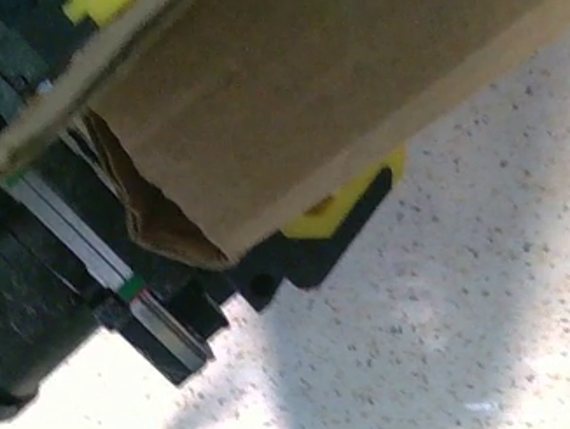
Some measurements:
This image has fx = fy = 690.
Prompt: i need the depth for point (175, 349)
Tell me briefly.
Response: Estimated at 154mm.

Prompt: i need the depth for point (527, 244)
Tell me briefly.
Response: Estimated at 286mm.

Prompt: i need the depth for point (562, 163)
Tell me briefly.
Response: Estimated at 276mm.

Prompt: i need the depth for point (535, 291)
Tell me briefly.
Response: Estimated at 288mm.

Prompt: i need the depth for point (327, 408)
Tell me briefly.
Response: Estimated at 340mm.

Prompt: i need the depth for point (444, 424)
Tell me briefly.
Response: Estimated at 315mm.

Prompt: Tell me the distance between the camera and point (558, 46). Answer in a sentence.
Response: The camera is 270mm from point (558, 46).

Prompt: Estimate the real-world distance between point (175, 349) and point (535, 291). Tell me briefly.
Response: Approximately 185mm.

